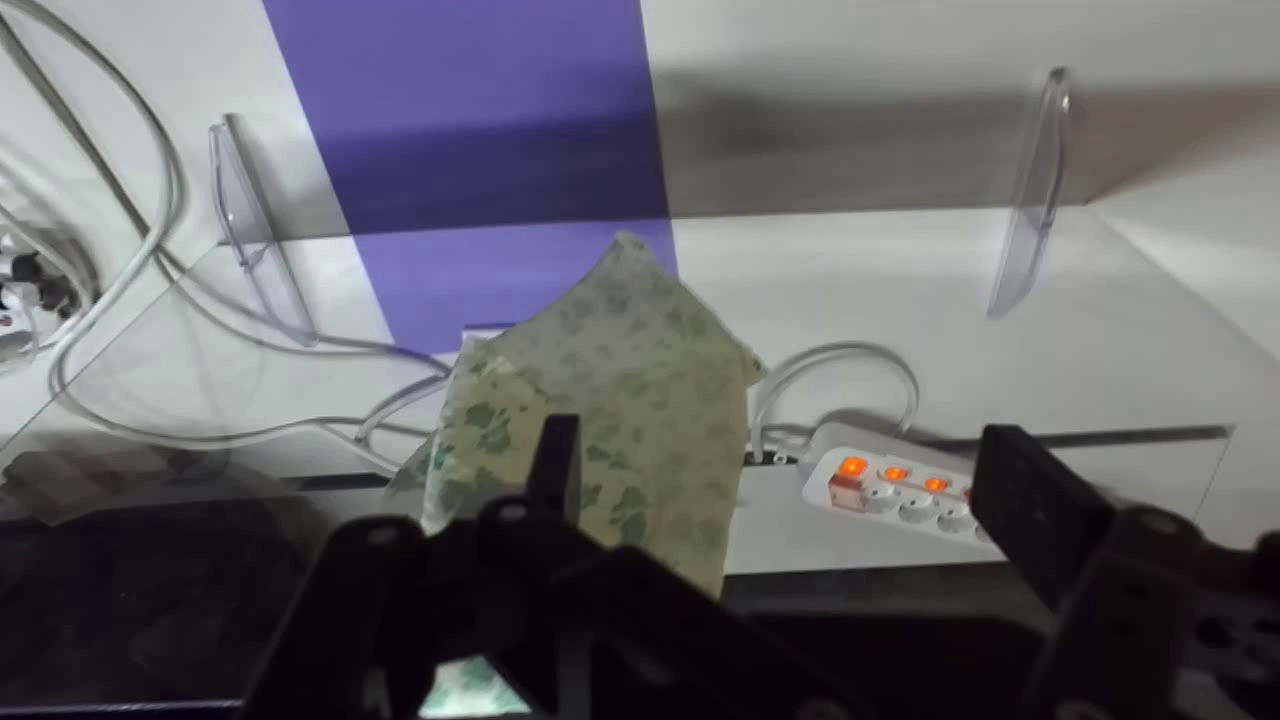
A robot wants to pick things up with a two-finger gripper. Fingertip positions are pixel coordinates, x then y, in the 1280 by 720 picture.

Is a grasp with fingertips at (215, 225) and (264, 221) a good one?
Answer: Yes

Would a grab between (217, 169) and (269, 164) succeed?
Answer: No

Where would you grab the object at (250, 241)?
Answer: [[216, 234], [274, 228]]

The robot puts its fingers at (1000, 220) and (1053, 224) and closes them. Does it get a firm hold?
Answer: Yes

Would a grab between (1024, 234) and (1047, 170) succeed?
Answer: No

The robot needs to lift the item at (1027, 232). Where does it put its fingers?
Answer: [[996, 245], [1061, 199]]

